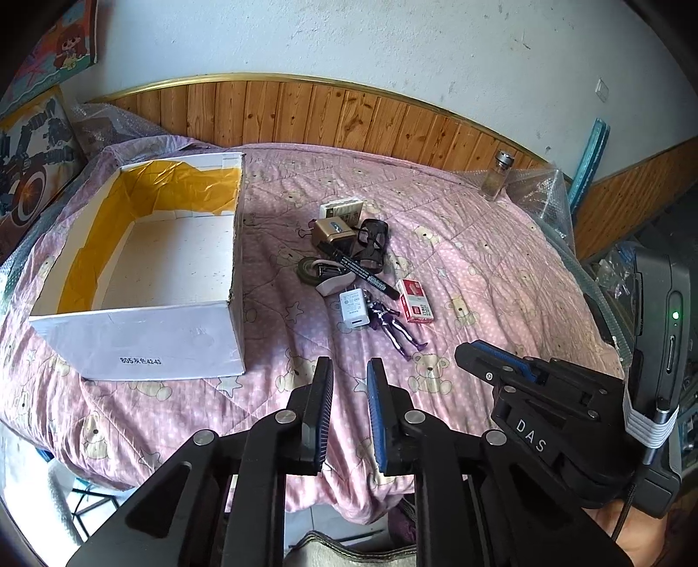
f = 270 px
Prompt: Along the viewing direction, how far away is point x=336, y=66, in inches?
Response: 20.6

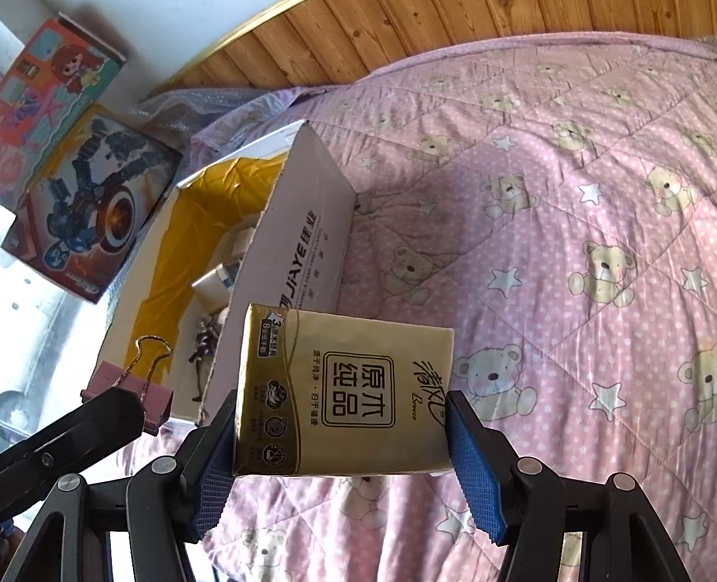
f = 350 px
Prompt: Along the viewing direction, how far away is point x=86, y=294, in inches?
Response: 24.9

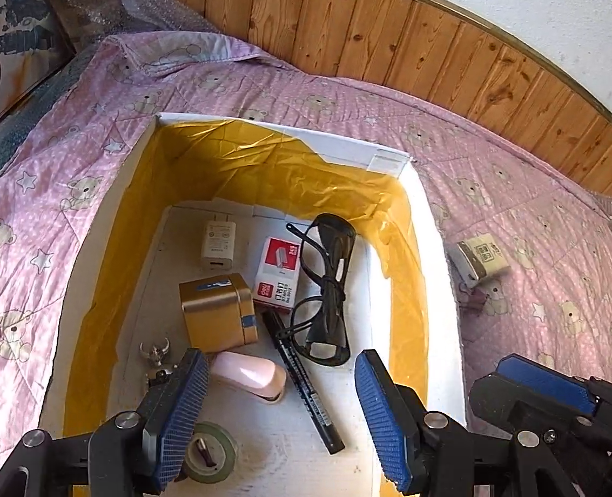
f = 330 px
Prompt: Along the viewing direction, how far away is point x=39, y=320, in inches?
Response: 9.2

